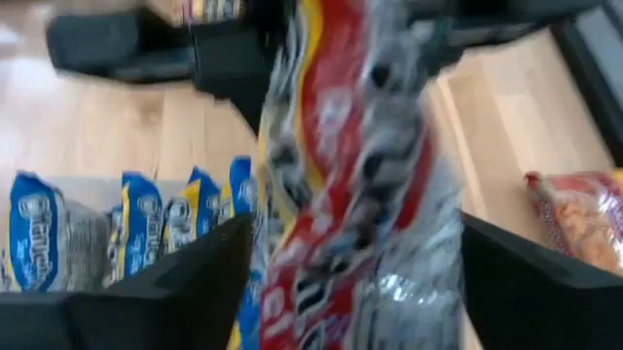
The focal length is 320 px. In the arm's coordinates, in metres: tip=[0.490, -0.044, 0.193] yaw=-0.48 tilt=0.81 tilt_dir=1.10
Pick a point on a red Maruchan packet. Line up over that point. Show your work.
Red Maruchan packet: at (401, 295)
Where the gripper would land: (326, 288)
Offset right in the image: about 0.011 m
Offset up in the image: about -0.024 m
Image right, in the arm's axes = (cos(yaw), sin(yaw)) = (cos(-0.48), sin(-0.48)) = (0.887, -0.462)
Image up, in the arm's axes = (-sin(yaw), cos(yaw)) = (0.462, 0.887)
Move = offset right * image right + offset up * image up = 0.011 * (0.887, -0.462) + (-0.024) * (0.462, 0.887) = (-0.001, -0.026) m
Target = tip + move = (0.490, -0.044) + (-0.001, -0.026) = (0.489, -0.070) m
Length of the move = sqrt((-0.001)^2 + (-0.026)^2) = 0.026 m
Already lined up (within 0.02 m)? 0.026 >= 0.02, so no
